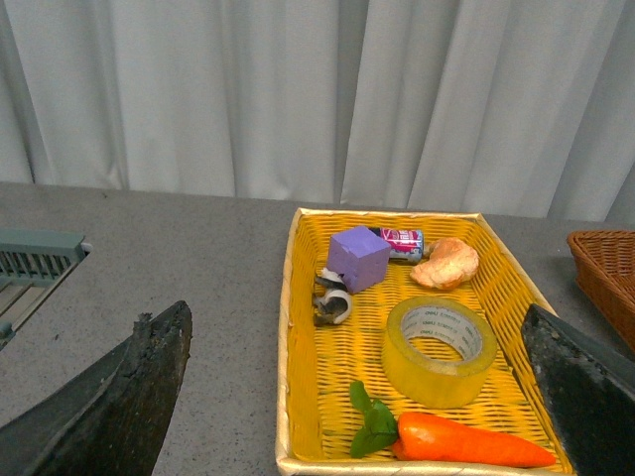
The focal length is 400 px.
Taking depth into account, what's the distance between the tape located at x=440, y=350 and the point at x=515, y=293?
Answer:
Just about 12.0 cm.
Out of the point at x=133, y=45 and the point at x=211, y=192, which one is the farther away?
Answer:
The point at x=211, y=192 sits farther back.
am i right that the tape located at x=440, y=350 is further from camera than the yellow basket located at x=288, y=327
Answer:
Yep
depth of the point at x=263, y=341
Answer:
Maybe 45.8 cm.
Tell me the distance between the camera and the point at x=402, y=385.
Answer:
Maybe 39.6 cm.
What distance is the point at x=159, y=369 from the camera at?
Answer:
The point at x=159, y=369 sits about 8.1 cm away.
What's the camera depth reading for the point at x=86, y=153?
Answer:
It's roughly 71.7 cm from the lens.
